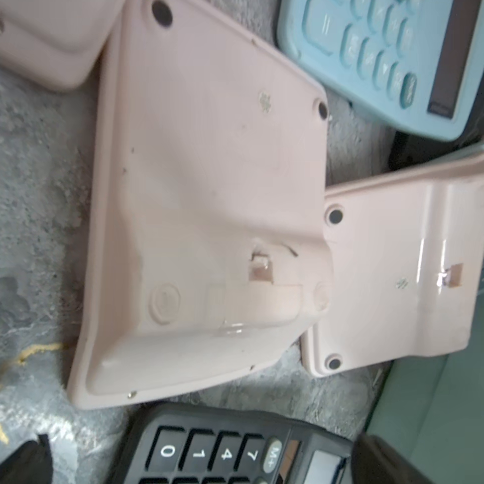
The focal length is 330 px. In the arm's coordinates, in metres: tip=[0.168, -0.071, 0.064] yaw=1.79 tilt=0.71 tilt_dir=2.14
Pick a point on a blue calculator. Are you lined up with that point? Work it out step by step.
Blue calculator: pixel (387, 21)
Going straight down, the gripper lands at: (137, 387)
Error right in the picture ≈ 0.143 m
Error up in the picture ≈ 0.141 m
Picture right, in the arm's axes = (cos(yaw), sin(yaw)) = (cos(1.79), sin(1.79)) = (-0.217, 0.976)
Picture up, in the arm's axes = (-sin(yaw), cos(yaw)) = (-0.976, -0.217)
Move = error right × picture right + error up × picture up = 0.143 × (-0.217, 0.976) + 0.141 × (-0.976, -0.217) = (-0.169, 0.109) m
Goal = tip + move = (0.168, -0.071) + (-0.169, 0.109) = (-0.001, 0.038) m
Length of the move = √((-0.169)² + 0.109²) = 0.201 m
Lined up (within 0.02 m)? 0.201 ≥ 0.02, so no
